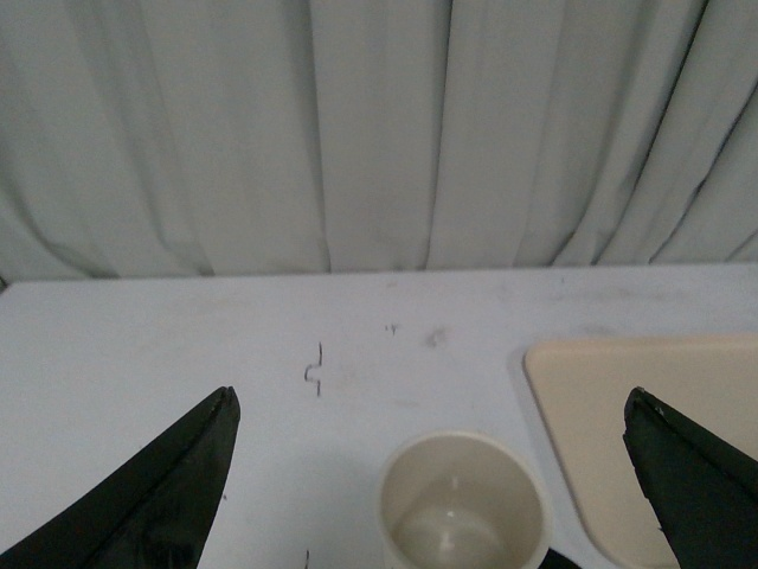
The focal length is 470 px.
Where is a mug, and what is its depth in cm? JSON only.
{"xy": [464, 504], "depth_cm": 32.8}
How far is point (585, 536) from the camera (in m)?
0.322
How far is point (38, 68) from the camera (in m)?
0.412
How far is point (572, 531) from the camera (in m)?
0.325
